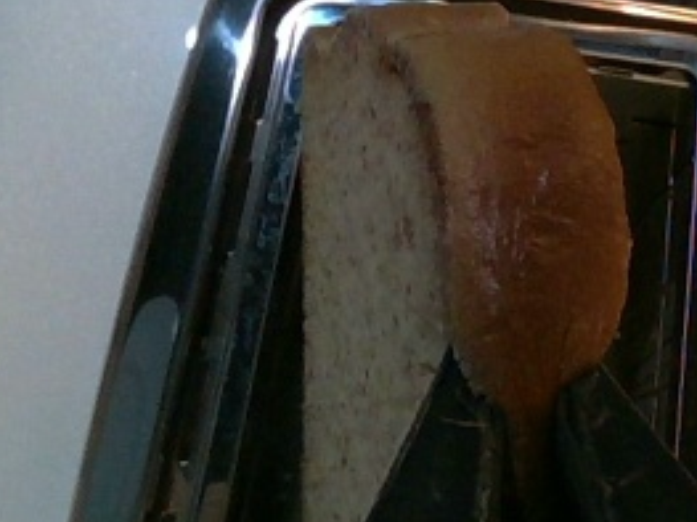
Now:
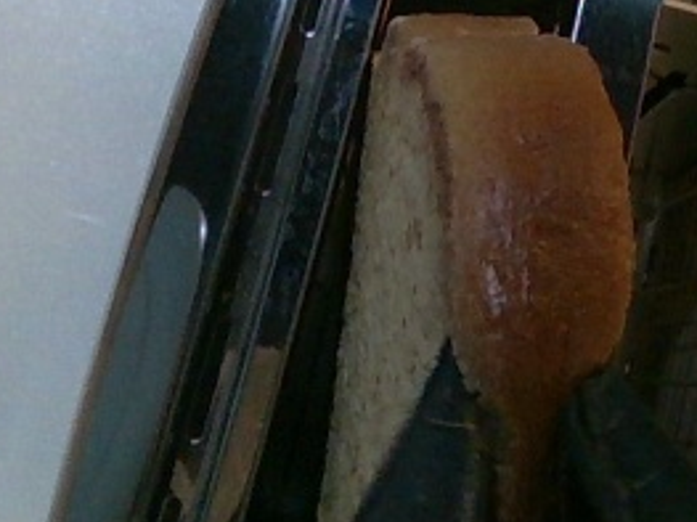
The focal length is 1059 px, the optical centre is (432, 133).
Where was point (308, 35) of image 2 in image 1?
[257, 123]
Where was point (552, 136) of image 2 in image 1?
moved
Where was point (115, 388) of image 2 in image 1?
[115, 421]
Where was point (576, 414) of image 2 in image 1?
on the gripper
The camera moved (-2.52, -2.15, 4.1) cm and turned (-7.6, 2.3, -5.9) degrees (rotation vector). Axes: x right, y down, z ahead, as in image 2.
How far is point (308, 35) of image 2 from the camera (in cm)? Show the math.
In image 1: (257, 123)
Lens distortion: small
With the camera's turn undone = (257, 123) rotated by (7.6, -2.3, 5.9) degrees = (220, -39)
Shift in x = 220 − 308 = -88 px
Pixels from centre = 220 − 432 = -212 px
Depth = (focal length × move right − pixels from centre × move ahead) / shift = (1059 × (-2.52) − (-212) × 4.1) / (-88) = (-2668.68 − (-869.2)) / (-88) = -1799.48 / (-88) = 20.4 cm
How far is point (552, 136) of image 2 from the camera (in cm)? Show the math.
In image 1: it moved, so can't triangulate
Estimated depth ≈ 9.9 cm
